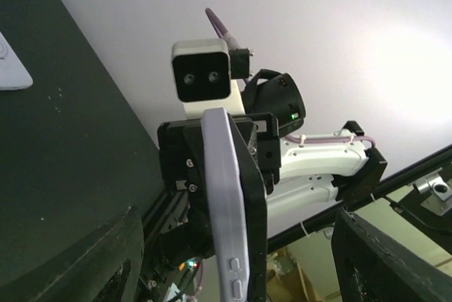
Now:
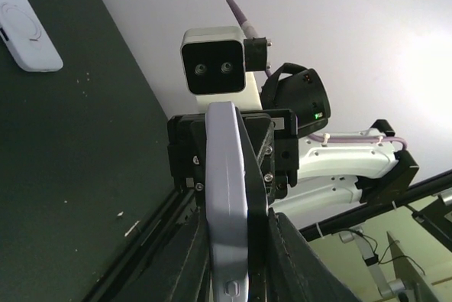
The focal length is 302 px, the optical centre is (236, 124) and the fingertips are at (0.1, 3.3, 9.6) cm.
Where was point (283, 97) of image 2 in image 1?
[261, 101]
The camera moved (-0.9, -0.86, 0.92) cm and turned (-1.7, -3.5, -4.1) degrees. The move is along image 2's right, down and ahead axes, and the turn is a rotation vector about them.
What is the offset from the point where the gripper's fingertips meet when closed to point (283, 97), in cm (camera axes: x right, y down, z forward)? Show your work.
Same point in image 1: (261, 101)
Lens distortion: small
With the camera's turn undone = (261, 101) rotated by (1.7, 3.5, 4.1) degrees = (282, 94)
Disparity in y = 94 - 97 = -3 px, too small to triangulate
Depth by eye ≈ 29.8 cm
Right of the camera = (x - centre x) · depth / focal length = (283 - 236) · 29.8 / 302 = 4.6 cm
Down from the camera = (y - centre y) · depth / focal length = (97 - 124) · 29.8 / 302 = -2.7 cm
From the fingertips = (right, down, depth) - fingertips = (4.6, -2.7, 29.8) - (0.1, 3.3, 9.6) = (4.5, -6.0, 20.2) cm
Between the fingers? no
